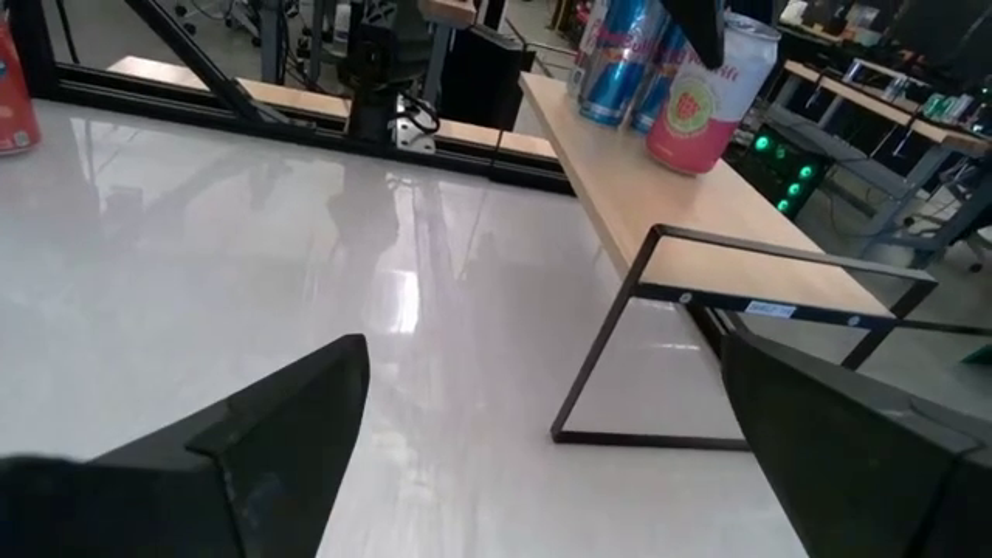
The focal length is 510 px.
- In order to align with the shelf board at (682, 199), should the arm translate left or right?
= right
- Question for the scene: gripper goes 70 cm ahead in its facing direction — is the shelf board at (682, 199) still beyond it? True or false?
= False
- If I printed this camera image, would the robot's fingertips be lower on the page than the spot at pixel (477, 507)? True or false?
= False
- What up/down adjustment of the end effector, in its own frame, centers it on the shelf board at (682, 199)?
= 2.7 cm down
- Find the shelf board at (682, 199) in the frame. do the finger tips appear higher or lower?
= Lower
